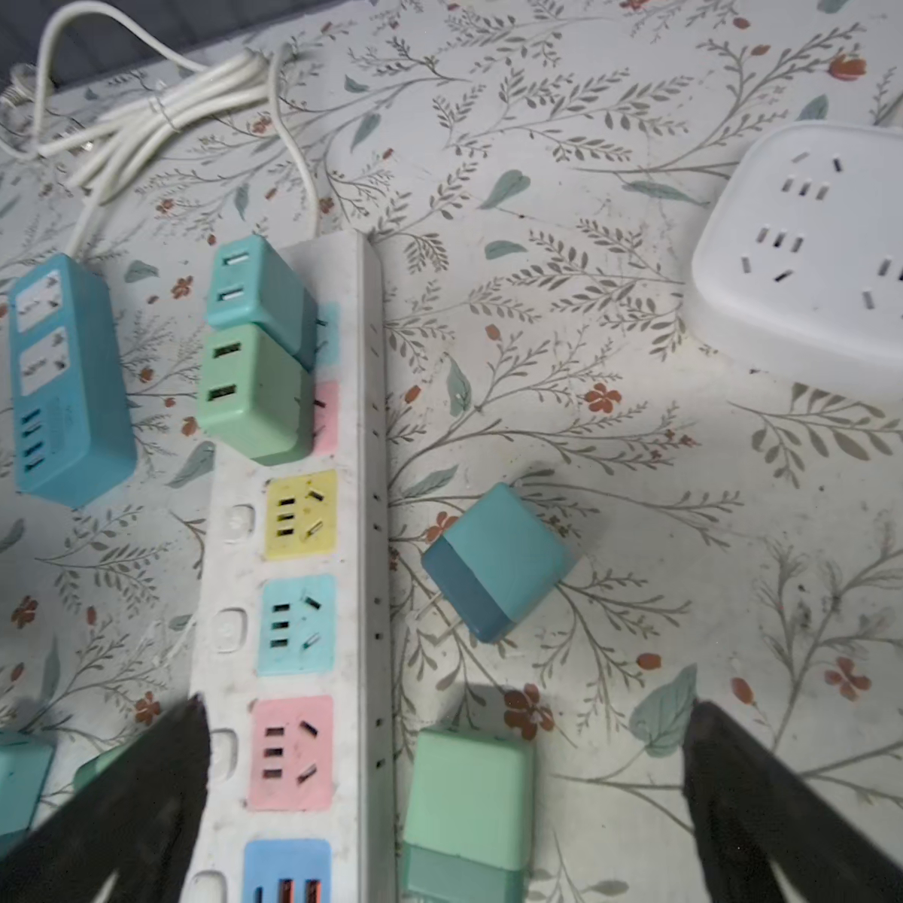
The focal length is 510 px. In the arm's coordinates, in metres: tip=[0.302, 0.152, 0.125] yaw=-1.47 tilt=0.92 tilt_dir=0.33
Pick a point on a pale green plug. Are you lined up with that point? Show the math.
Pale green plug: pixel (470, 789)
Spot straight below the gripper: (525, 704)
Gap right in the picture ≈ -0.016 m
Gap up in the picture ≈ -0.022 m
Picture right, in the arm's axes = (cos(yaw), sin(yaw)) = (cos(-1.47), sin(-1.47)) = (0.101, -0.995)
Picture up, in the arm's axes = (-sin(yaw), cos(yaw)) = (0.995, 0.101)
Move = gap right × picture right + gap up × picture up = -0.016 × (0.101, -0.995) + (-0.022) × (0.995, 0.101) = (-0.024, 0.014) m
Target = tip + move = (0.302, 0.152) + (-0.024, 0.014) = (0.278, 0.166) m
Distance to move = √((-0.024)² + 0.014²) = 0.028 m
Lined up (within 0.02 m)? 0.028 ≥ 0.02, so no
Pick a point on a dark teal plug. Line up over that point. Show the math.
Dark teal plug: pixel (494, 557)
Spot straight below the gripper: (525, 704)
Gap right in the picture ≈ -0.005 m
Gap up in the picture ≈ 0.048 m
Picture right, in the arm's axes = (cos(yaw), sin(yaw)) = (cos(-1.47), sin(-1.47)) = (0.101, -0.995)
Picture up, in the arm's axes = (-sin(yaw), cos(yaw)) = (0.995, 0.101)
Move = gap right × picture right + gap up × picture up = -0.005 × (0.101, -0.995) + 0.048 × (0.995, 0.101) = (0.047, 0.010) m
Target = tip + move = (0.302, 0.152) + (0.047, 0.010) = (0.349, 0.162) m
Distance to move = √(0.047² + 0.010²) = 0.048 m
Lined up before moving (within 0.02 m)? 0.048 ≥ 0.02, so no
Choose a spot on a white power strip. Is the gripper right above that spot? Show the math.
White power strip: pixel (299, 547)
Spot straight below the gripper: (525, 704)
Gap right in the picture ≈ -0.087 m
Gap up in the picture ≈ 0.056 m
Picture right, in the arm's axes = (cos(yaw), sin(yaw)) = (cos(-1.47), sin(-1.47)) = (0.101, -0.995)
Picture up, in the arm's axes = (-sin(yaw), cos(yaw)) = (0.995, 0.101)
Move = gap right × picture right + gap up × picture up = -0.087 × (0.101, -0.995) + 0.056 × (0.995, 0.101) = (0.047, 0.092) m
Target = tip + move = (0.302, 0.152) + (0.047, 0.092) = (0.349, 0.244) m
Distance to move = √(0.047² + 0.092²) = 0.103 m
Lined up (within 0.02 m)? 0.103 ≥ 0.02, so no
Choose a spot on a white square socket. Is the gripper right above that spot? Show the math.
White square socket: pixel (861, 250)
Spot straight below the gripper: (525, 704)
Gap right in the picture ≈ 0.139 m
Gap up in the picture ≈ 0.145 m
Picture right, in the arm's axes = (cos(yaw), sin(yaw)) = (cos(-1.47), sin(-1.47)) = (0.101, -0.995)
Picture up, in the arm's axes = (-sin(yaw), cos(yaw)) = (0.995, 0.101)
Move = gap right × picture right + gap up × picture up = 0.139 × (0.101, -0.995) + 0.145 × (0.995, 0.101) = (0.158, -0.124) m
Target = tip + move = (0.302, 0.152) + (0.158, -0.124) = (0.460, 0.028) m
Distance to move = √(0.158² + (-0.124)²) = 0.201 m
Lined up (within 0.02 m)? 0.201 ≥ 0.02, so no
